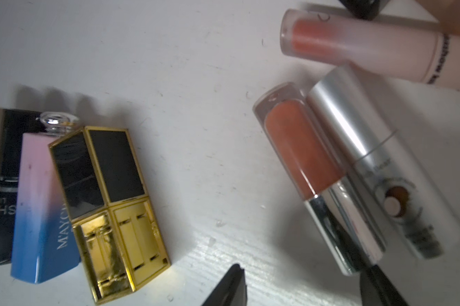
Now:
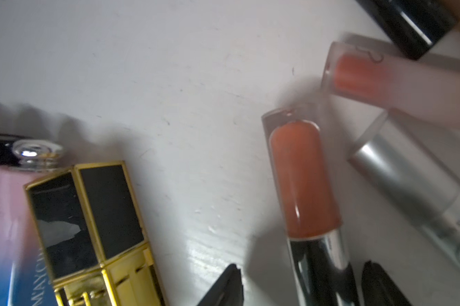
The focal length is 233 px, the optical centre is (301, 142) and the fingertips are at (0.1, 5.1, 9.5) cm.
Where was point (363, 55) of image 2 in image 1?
[313, 17]
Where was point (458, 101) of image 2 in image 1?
[396, 50]
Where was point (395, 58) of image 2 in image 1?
[343, 17]
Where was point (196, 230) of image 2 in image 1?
[186, 185]
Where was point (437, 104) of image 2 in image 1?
[378, 54]
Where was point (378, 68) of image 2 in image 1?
[326, 26]
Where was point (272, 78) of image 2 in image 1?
[245, 50]
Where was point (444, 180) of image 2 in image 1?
[379, 125]
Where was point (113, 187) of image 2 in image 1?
[118, 148]
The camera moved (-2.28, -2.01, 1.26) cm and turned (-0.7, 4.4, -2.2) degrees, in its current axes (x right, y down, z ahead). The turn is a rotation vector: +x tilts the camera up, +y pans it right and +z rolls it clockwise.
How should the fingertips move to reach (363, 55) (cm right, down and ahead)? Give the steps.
Match in image 1: (313, 17)
Lens distortion: small
Without the rotation = (313, 17) rotated by (0.7, -4.4, 2.2) degrees = (300, 14)
Disparity in x = 300 - 363 = -63 px
Pixels from centre = 300 - 301 = -1 px
Depth = (focal length * move right - pixels from centre * move ahead) / disparity = (233 * (-2.28) - (-1) * 1.26) / (-63) = (-531.24 - (-1.26)) / (-63) = -529.98 / (-63) = 8.4 cm
Right of the camera: about 2.2 cm
Down from the camera: about -2.9 cm
Offset = (right, down, depth) - fingertips = (2.2, -2.9, 8.4) - (0.1, 5.1, 9.5) = (2.1, -8.0, -1.1) cm
Between the fingers? no
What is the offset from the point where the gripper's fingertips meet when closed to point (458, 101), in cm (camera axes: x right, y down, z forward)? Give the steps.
Match in image 1: (396, 50)
Lens distortion: small
Without the rotation = (396, 50) rotated by (0.7, -4.4, 2.2) degrees = (380, 53)
Disparity in x = 380 - 458 = -78 px
Pixels from centre = 380 - 301 = 79 px
Depth = (focal length * move right - pixels from centre * move ahead) / disparity = (233 * (-2.28) - 79 * 1.26) / (-78) = (-531.24 - 99.54) / (-78) = -630.78 / (-78) = 8.1 cm
Right of the camera = (x - centre x) * depth / focal length = (458 - 301) * 8.1 / 233 = 5.5 cm
Down from the camera = (y - centre y) * depth / focal length = (101 - 142) * 8.1 / 233 = -1.4 cm
Offset = (right, down, depth) - fingertips = (5.5, -1.4, 8.1) - (0.1, 5.1, 9.5) = (5.4, -6.5, -1.4) cm
Between the fingers? no
